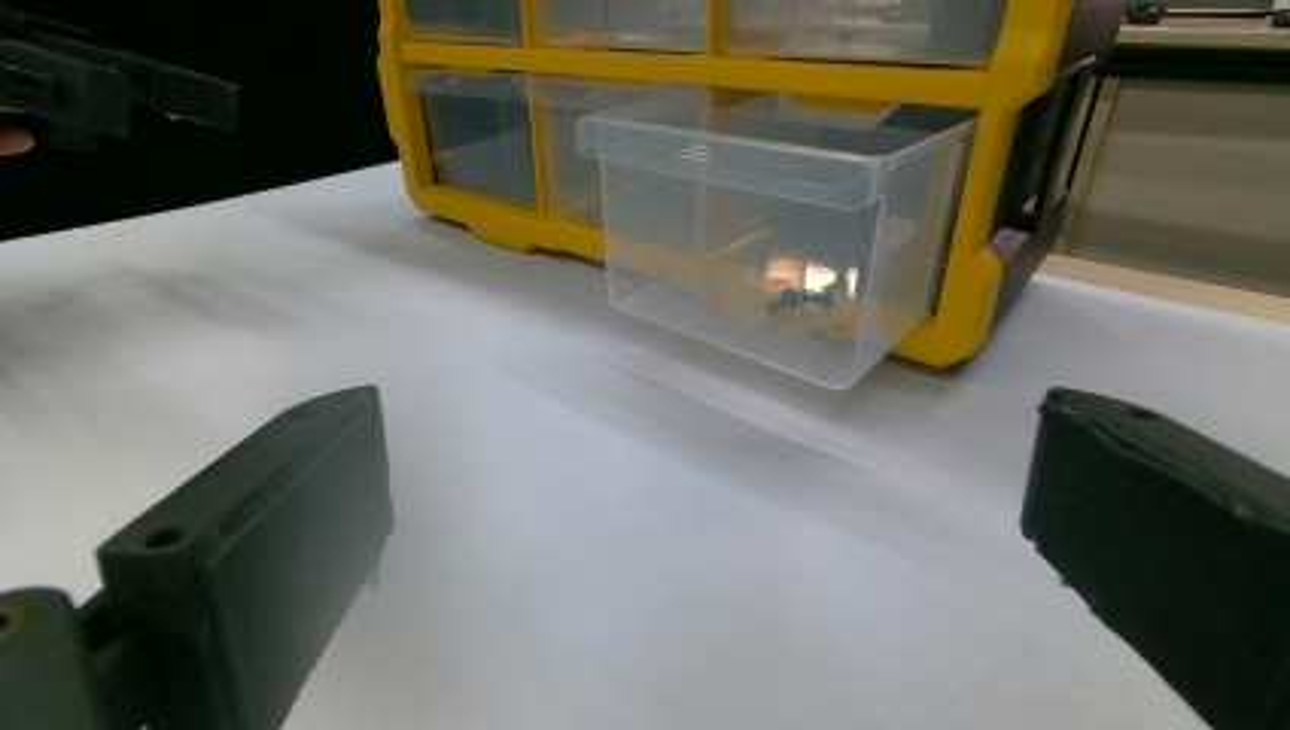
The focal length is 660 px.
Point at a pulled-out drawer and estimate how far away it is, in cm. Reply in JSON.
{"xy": [777, 229], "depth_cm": 22.0}
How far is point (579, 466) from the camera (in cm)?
23.2
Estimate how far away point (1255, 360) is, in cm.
28.3
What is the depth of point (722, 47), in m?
0.292
